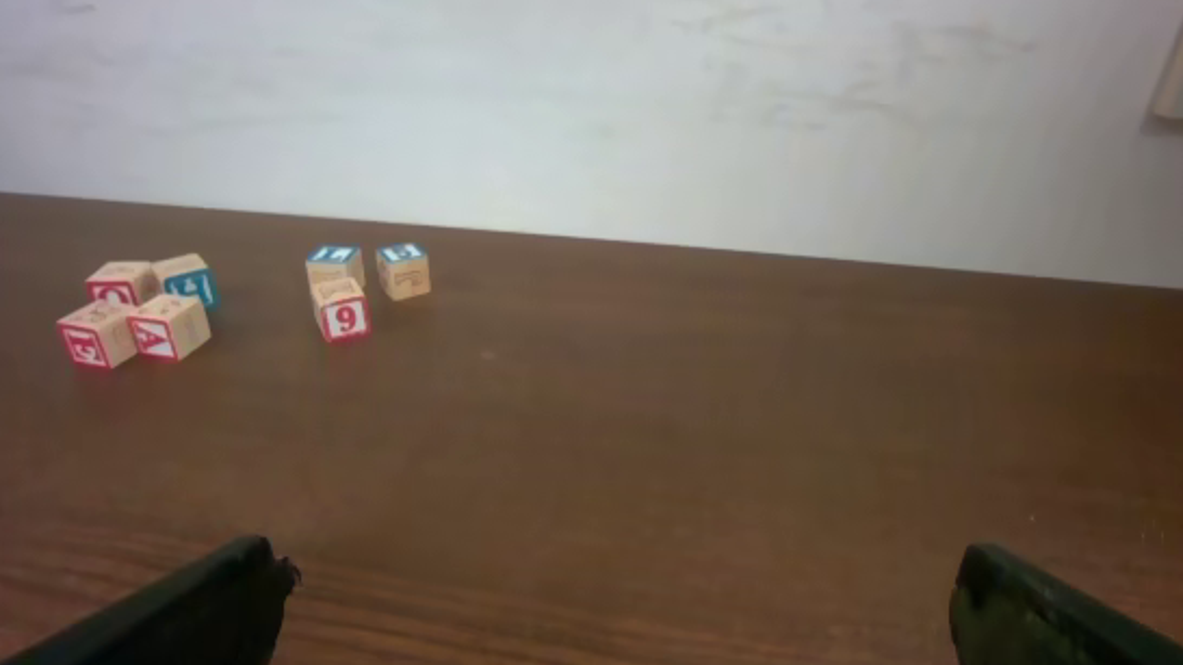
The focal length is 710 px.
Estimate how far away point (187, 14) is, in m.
0.576
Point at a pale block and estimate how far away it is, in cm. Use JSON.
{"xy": [122, 284], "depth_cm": 46.6}
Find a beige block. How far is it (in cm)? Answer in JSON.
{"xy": [96, 334], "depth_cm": 41.5}
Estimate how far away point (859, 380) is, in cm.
44.9
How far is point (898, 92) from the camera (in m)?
0.539
